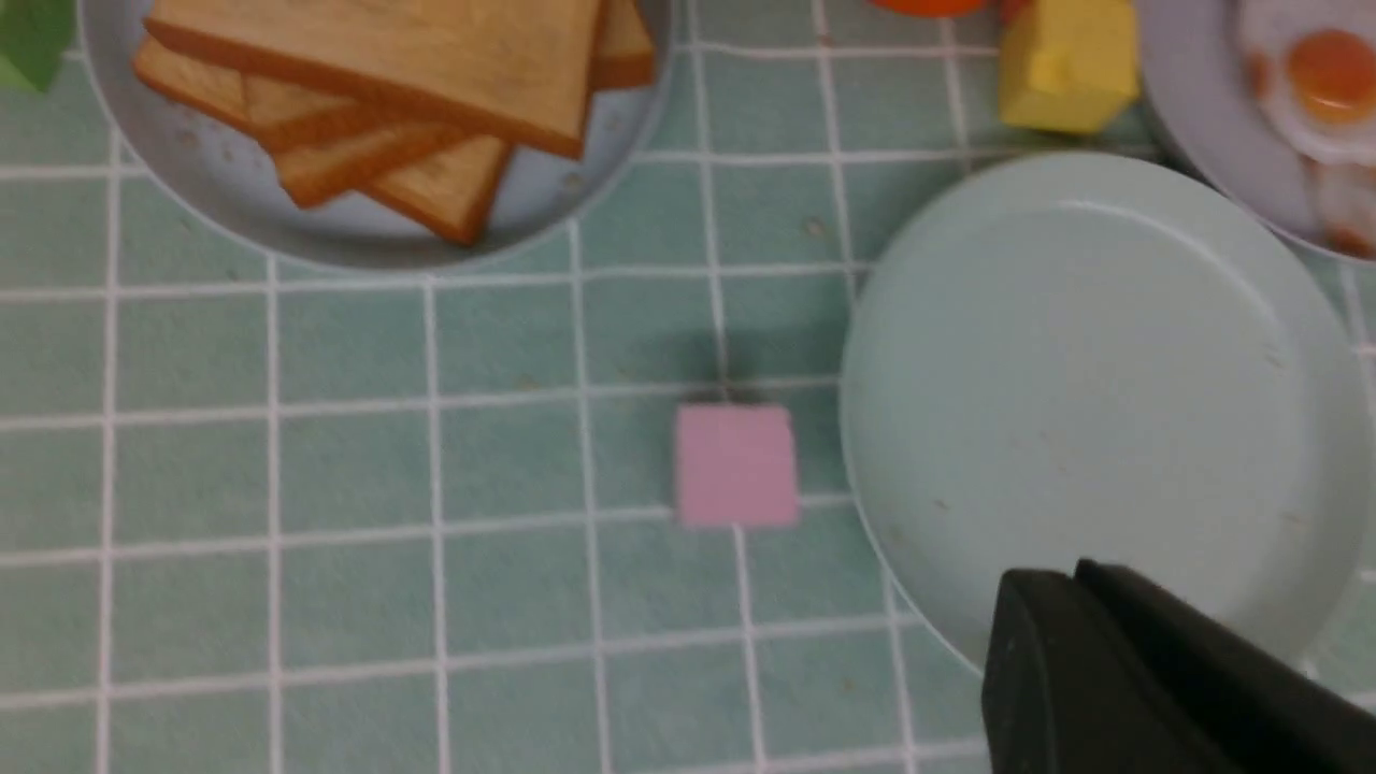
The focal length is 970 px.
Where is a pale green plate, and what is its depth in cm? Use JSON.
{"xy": [1105, 399], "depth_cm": 33.9}
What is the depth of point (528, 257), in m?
0.323
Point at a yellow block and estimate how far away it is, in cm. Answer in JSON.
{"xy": [1068, 52], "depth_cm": 32.8}
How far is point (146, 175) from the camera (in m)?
0.309
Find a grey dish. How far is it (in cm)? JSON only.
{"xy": [212, 168], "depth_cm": 30.5}
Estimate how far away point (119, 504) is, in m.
0.288
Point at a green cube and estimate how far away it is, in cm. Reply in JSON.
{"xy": [22, 60], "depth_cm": 29.8}
